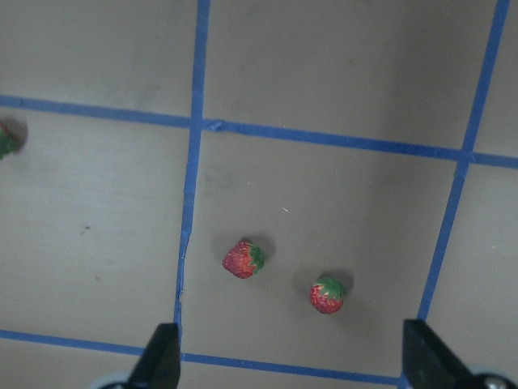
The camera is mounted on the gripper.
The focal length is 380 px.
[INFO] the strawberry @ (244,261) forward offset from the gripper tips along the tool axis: 7 inches.
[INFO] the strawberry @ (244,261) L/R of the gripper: Left.
